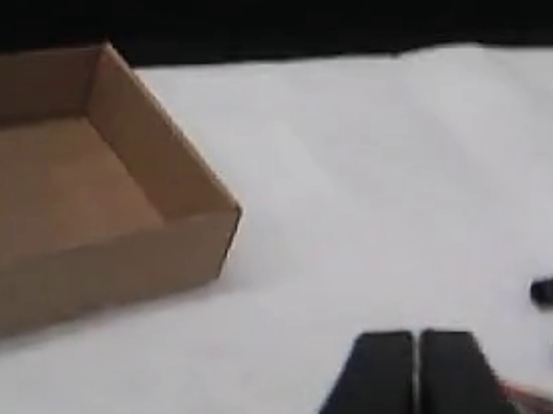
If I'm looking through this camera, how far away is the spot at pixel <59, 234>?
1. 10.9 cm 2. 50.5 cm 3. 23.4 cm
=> 2
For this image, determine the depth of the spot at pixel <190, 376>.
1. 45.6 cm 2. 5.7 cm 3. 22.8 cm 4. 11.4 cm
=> 1
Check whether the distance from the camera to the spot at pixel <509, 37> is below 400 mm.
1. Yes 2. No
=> 2
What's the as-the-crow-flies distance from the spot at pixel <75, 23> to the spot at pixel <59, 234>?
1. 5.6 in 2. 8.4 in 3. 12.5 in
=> 2
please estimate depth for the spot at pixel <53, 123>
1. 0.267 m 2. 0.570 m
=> 2
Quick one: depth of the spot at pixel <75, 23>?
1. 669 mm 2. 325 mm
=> 1
